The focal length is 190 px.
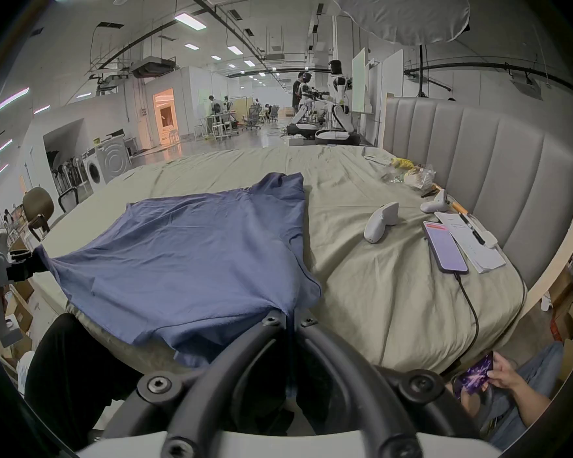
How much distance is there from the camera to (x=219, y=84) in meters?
5.43

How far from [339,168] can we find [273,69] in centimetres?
727.7

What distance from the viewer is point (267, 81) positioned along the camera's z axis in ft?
17.89

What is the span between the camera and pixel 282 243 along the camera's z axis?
286 millimetres

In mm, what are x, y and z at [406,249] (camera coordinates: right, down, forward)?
(235, 41, 311)

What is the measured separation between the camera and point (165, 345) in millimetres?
176

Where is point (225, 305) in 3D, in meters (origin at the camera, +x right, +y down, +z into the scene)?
(-0.073, 0.091, 0.202)

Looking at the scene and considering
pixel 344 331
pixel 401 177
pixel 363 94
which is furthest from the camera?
pixel 363 94

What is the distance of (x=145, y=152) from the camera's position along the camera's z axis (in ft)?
17.14

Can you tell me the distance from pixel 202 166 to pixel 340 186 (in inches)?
26.17

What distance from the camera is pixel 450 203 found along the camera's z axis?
447 millimetres

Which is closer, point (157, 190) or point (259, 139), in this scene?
point (157, 190)

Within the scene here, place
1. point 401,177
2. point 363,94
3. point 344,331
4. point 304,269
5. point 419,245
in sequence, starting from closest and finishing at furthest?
point 344,331 → point 304,269 → point 419,245 → point 401,177 → point 363,94

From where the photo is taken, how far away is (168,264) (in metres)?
0.30

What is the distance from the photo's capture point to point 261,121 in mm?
6016

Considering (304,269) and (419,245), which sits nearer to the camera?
(304,269)

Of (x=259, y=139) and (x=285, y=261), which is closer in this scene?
(x=285, y=261)

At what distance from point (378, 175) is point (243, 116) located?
21.935 feet

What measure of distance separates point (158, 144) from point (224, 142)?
3.78m

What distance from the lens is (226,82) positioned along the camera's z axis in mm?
5486

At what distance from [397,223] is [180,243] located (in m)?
0.49

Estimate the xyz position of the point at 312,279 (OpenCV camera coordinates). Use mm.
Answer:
(39, 75, 265)

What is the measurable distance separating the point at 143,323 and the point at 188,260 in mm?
150
